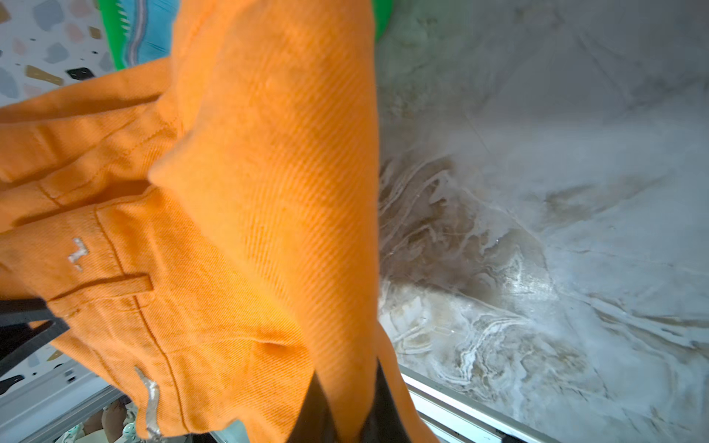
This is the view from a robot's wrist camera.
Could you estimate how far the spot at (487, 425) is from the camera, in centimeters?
24.5
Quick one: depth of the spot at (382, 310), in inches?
11.2
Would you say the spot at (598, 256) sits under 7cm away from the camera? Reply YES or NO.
NO
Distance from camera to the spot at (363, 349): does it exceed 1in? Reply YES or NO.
YES
